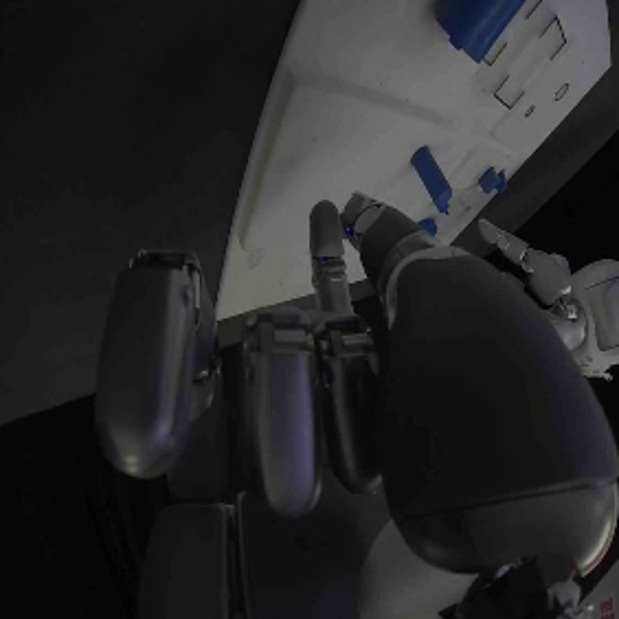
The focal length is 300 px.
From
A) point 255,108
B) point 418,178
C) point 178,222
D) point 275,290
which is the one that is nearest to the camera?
point 255,108

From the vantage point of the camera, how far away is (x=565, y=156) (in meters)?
0.386

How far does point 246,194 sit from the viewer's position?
0.173 metres

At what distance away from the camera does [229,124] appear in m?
0.141

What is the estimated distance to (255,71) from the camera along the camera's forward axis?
0.405 feet

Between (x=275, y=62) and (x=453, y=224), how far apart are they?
340 mm

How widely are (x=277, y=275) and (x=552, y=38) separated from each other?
27.8 centimetres

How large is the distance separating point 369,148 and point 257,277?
139 mm

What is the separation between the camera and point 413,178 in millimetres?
223

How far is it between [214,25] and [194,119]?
0.039 meters

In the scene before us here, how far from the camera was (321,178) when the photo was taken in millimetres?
177

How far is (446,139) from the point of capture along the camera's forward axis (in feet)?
0.643

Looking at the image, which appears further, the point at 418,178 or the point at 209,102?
the point at 418,178

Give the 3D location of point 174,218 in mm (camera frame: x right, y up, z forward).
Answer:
(-85, 42, 173)

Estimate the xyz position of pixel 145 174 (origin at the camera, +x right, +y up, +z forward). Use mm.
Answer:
(-89, 54, 141)

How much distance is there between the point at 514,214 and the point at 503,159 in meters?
0.321

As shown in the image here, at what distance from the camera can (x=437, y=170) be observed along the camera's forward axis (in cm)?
18.7

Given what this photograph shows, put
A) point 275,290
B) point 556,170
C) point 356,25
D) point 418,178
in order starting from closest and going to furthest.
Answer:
point 356,25
point 418,178
point 275,290
point 556,170

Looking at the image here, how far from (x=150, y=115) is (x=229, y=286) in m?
0.147

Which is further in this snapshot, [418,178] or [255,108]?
[418,178]

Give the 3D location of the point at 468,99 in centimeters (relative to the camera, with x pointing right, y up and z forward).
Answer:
(11.7, 13.2, 18.1)

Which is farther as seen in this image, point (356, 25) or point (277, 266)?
point (277, 266)

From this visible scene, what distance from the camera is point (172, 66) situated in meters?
0.106
